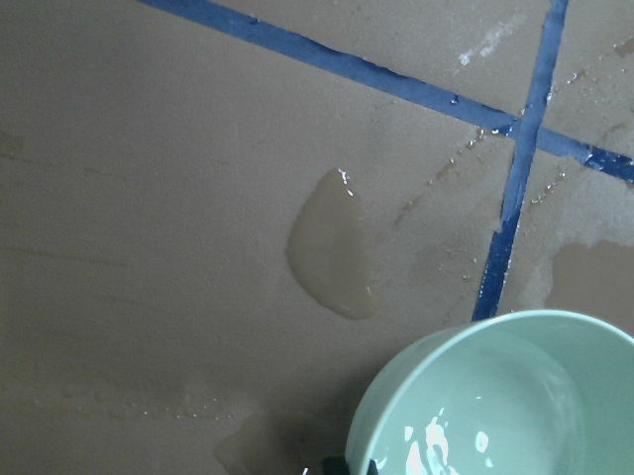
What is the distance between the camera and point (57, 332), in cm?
Maybe 16.3 cm.
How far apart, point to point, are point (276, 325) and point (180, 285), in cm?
roughly 3.9 cm
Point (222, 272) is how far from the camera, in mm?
175 mm, roughly.
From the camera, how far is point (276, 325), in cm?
Somewhere near 17.9 cm.
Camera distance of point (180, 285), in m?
That's 0.172 m.
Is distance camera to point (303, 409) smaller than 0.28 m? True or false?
true
